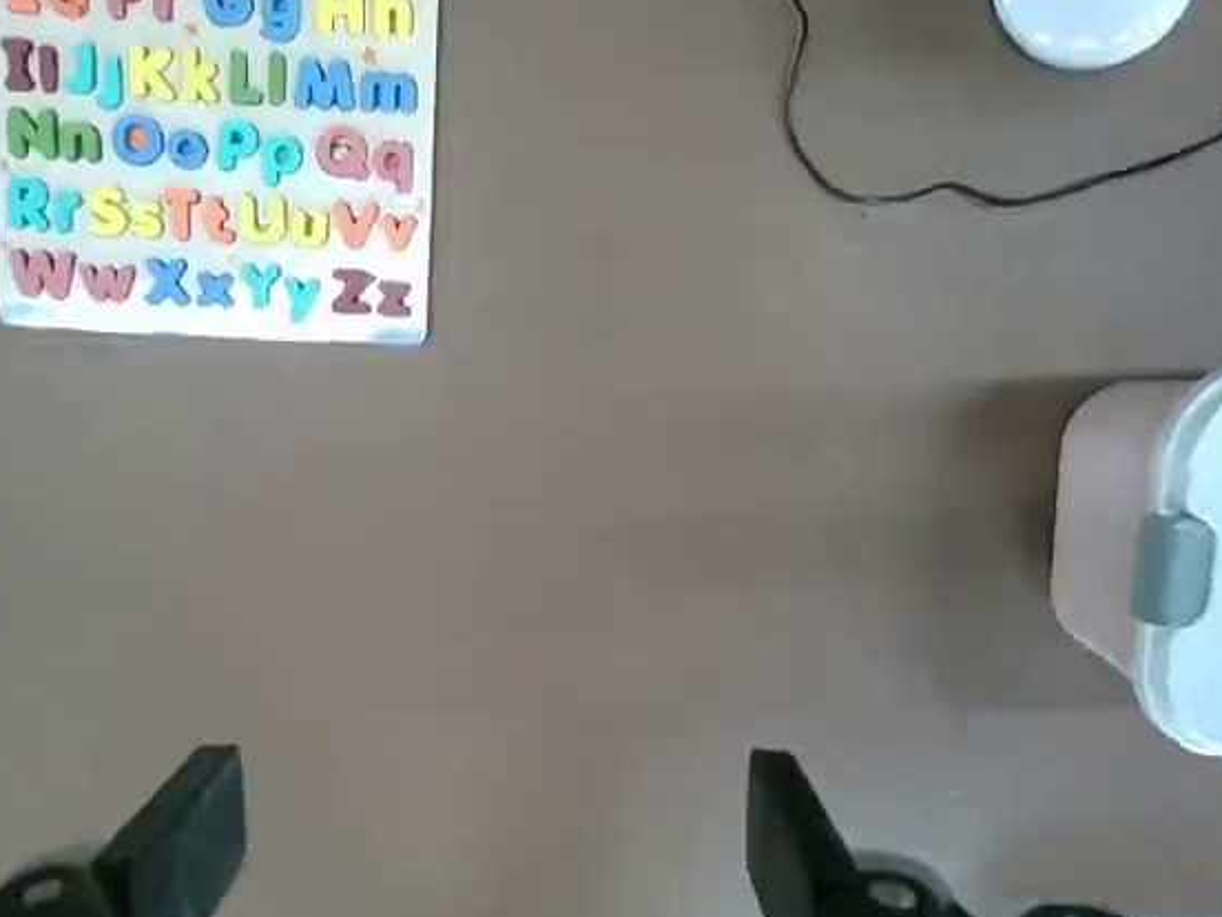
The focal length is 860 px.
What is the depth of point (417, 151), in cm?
58.5
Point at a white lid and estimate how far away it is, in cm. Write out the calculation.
Position in the image: (1194, 565)
Edges: (1192, 395), (1192, 747)
Apparent span = 747 - 395 = 352 px
Real span ~ 21.4 cm
Distance from the camera = focal length * real span / apparent span = 860 * 21.4 / 352 = 52.3 cm
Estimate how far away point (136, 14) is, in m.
0.569
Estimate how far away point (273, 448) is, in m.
0.622
